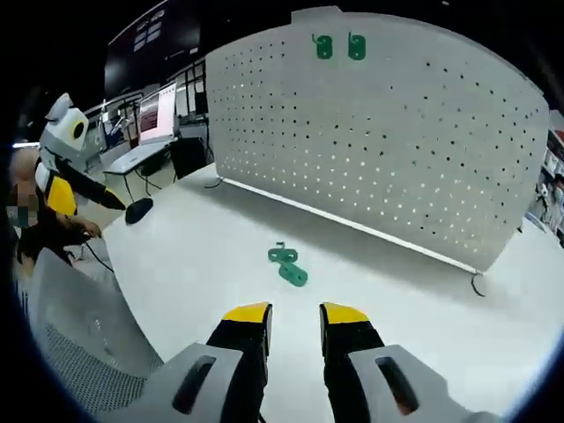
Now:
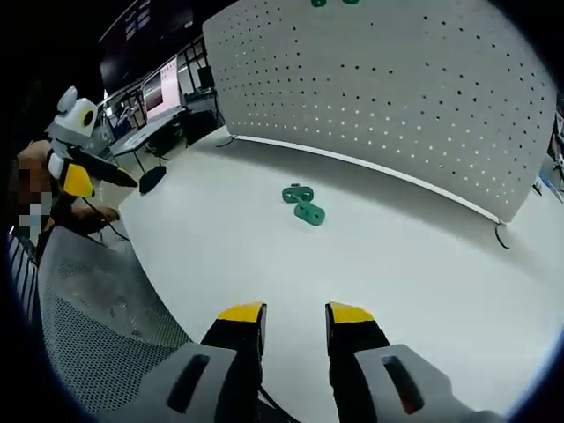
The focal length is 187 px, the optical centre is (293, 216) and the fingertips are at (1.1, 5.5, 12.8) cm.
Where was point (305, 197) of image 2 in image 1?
[289, 258]
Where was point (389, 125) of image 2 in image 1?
[376, 189]
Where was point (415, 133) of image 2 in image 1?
[400, 198]
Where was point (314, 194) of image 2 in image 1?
[298, 256]
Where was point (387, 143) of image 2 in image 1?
[372, 205]
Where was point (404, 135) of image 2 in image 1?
[389, 199]
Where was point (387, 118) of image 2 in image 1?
[374, 182]
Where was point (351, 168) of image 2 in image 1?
[334, 228]
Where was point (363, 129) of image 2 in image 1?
[350, 191]
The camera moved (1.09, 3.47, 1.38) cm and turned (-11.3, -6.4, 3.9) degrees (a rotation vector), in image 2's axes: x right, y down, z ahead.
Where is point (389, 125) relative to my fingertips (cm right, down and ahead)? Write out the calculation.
In image 1: (376, 189)
Lens distortion: too large to triangulate
Estimated depth ≈ 23.9 cm
Right of the camera ≈ 15.2 cm
Down from the camera ≈ -14.3 cm
Offset = (right, down, depth) - fingertips = (15.2, -14.3, 23.9) - (1.1, 5.5, 12.8) = (14.1, -19.8, 11.1) cm
Between the fingers? no
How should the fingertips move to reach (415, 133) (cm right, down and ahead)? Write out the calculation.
In image 1: (400, 198)
Lens distortion: too large to triangulate
Estimated depth ≈ 21.9 cm
Right of the camera ≈ 18.6 cm
Down from the camera ≈ -12.7 cm
Offset = (right, down, depth) - fingertips = (18.6, -12.7, 21.9) - (1.1, 5.5, 12.8) = (17.5, -18.2, 9.1) cm
Between the fingers? no
